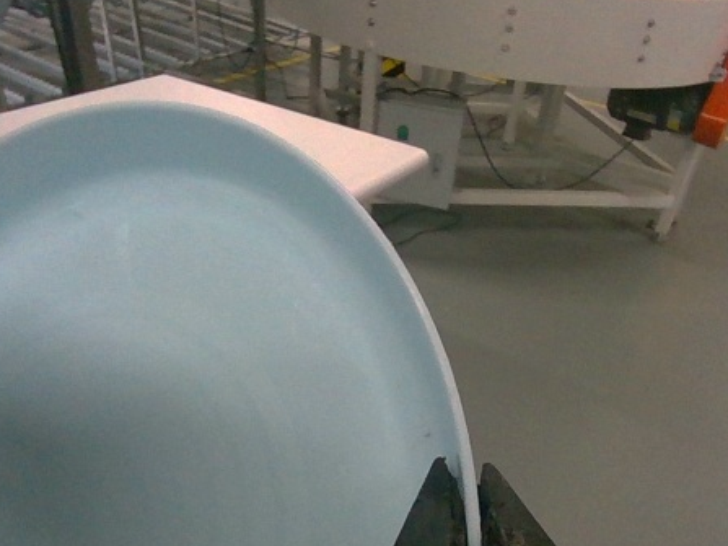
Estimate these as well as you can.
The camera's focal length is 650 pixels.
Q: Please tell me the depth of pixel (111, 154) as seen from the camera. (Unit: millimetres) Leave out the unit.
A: 145
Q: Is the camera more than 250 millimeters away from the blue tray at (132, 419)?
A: No.
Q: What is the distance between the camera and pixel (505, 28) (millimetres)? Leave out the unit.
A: 1676
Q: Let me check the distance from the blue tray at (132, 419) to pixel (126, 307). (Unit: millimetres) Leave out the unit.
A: 25
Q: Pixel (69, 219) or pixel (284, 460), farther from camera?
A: pixel (69, 219)
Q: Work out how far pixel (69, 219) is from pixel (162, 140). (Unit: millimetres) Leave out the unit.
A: 32
